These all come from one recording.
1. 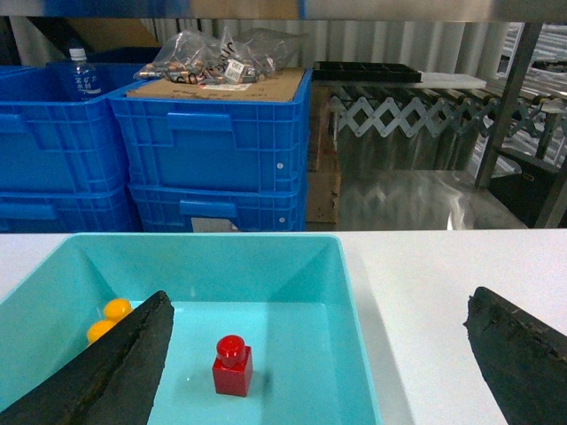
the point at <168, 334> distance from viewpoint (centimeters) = 9.5
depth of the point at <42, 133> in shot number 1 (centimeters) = 56.7
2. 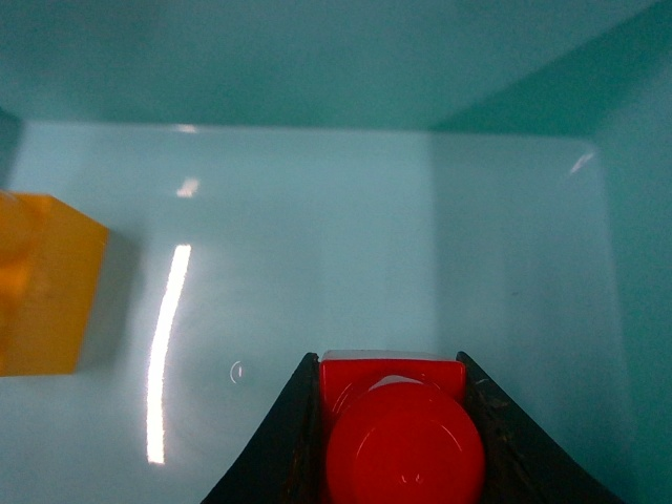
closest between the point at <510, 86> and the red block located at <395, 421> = red block located at <395, 421>
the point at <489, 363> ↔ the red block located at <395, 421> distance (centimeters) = 10.2
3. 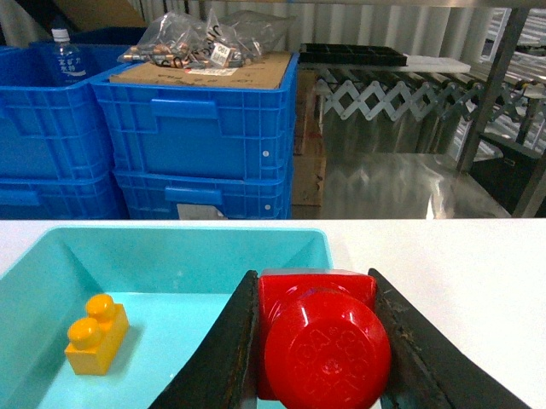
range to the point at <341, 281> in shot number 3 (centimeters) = 9.0
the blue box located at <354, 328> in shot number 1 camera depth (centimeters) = 29.2
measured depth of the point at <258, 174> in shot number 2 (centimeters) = 17.9
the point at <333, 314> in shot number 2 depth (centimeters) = 16.5
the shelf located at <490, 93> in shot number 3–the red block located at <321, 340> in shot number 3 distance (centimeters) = 139.9
